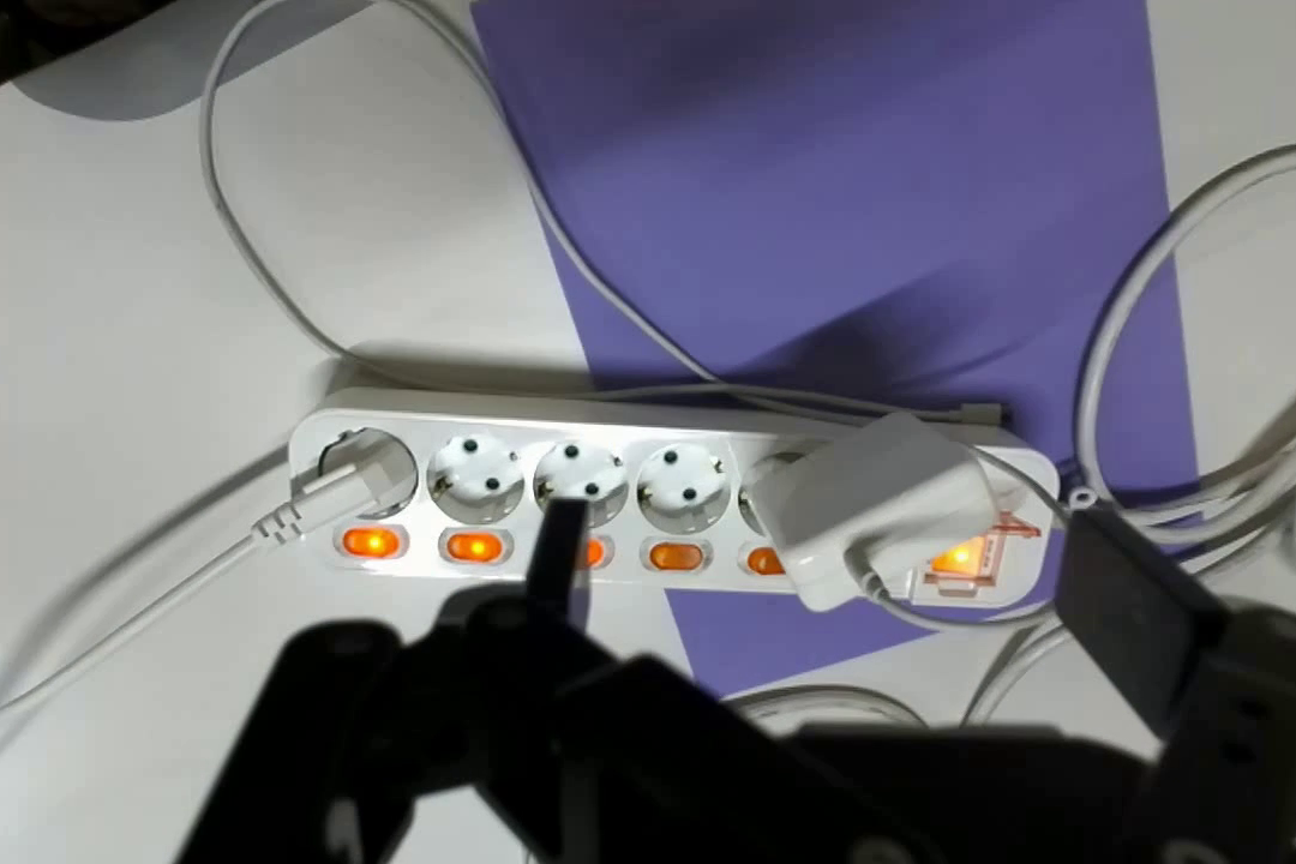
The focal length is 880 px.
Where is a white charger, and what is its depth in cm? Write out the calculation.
Location: (882, 499)
Opposite edges: (778, 553), (974, 456)
Apparent size = √((974 - 778)² + (553 - 456)²) = 219 px
Real size ≈ 7.2 cm
Depth = focal length × real size / apparent size = 880 × 7.2 / 219 = 28.9 cm
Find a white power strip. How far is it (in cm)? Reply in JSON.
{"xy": [514, 451], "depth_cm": 35.3}
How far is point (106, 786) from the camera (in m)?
0.433
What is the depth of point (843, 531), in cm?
28.8
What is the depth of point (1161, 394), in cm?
40.5
